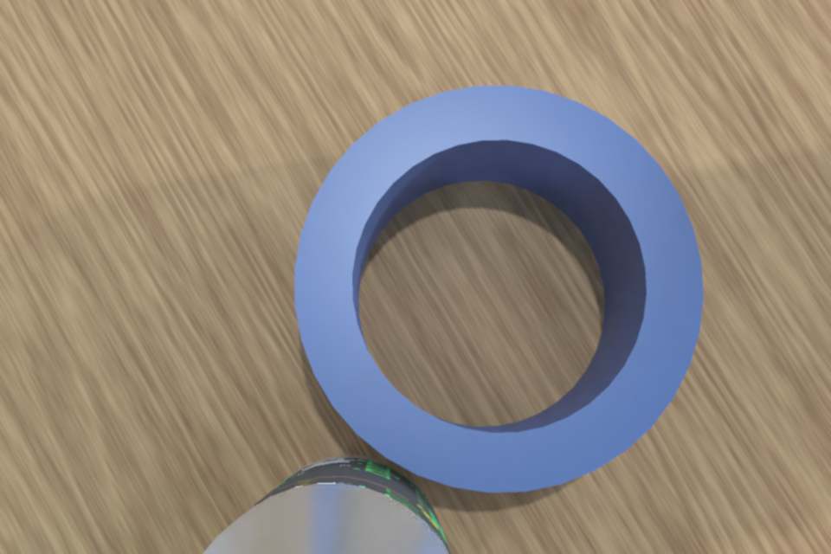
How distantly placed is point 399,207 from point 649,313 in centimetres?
8.4

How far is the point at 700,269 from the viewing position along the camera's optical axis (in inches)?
9.61

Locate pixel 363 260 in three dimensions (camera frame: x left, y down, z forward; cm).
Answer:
(1.5, -0.5, 28.2)

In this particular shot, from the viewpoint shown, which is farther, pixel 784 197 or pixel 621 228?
pixel 784 197

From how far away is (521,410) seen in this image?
11.27 inches

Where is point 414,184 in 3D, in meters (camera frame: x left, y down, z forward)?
(0.000, -0.026, 0.270)

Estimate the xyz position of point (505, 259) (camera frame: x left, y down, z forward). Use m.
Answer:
(-0.028, -0.005, 0.292)

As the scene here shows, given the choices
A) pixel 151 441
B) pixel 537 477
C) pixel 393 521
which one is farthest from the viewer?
pixel 151 441

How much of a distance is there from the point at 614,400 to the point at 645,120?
103mm

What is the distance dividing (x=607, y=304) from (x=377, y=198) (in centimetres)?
8.6

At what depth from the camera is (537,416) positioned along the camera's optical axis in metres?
0.275

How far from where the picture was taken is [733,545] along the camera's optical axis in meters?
0.283

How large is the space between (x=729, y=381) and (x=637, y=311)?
0.059m

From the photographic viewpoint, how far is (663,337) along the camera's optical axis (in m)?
0.242

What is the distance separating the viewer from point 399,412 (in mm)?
238

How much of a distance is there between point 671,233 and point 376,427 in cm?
9.1

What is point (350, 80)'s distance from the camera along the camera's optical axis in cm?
29.8

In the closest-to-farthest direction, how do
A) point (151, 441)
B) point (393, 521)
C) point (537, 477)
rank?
1. point (393, 521)
2. point (537, 477)
3. point (151, 441)

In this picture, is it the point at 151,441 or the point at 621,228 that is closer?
the point at 621,228

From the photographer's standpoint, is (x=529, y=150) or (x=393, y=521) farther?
(x=529, y=150)

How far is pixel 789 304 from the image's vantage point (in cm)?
29.2

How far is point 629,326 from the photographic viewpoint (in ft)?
0.835

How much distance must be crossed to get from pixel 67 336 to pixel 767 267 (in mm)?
216
